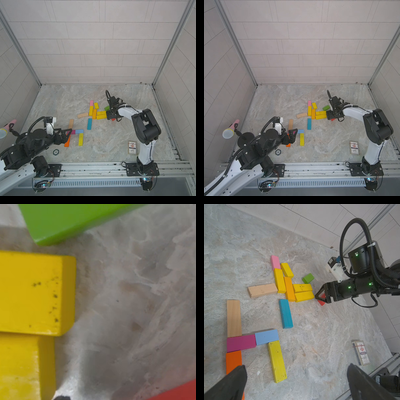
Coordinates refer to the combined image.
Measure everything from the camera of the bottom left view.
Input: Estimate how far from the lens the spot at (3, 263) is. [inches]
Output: 3.9
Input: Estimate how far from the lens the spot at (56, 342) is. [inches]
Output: 4.6
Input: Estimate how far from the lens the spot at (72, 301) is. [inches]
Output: 4.2
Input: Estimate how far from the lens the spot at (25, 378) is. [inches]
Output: 4.3
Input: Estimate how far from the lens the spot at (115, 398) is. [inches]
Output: 4.6
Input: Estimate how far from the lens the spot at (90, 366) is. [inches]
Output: 4.6
